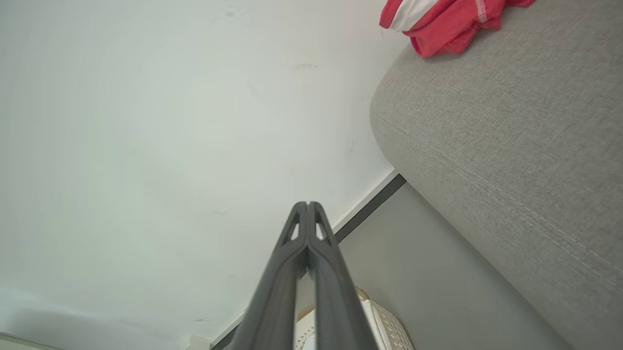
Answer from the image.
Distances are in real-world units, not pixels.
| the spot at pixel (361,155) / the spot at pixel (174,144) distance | 47 centimetres |
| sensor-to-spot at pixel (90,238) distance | 65 centimetres |
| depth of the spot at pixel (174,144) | 55 centimetres |
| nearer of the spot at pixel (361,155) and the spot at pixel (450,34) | the spot at pixel (450,34) |
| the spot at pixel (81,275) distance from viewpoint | 71 centimetres |
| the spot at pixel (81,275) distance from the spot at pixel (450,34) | 107 centimetres |
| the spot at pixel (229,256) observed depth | 76 centimetres |
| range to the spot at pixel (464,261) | 49 centimetres |
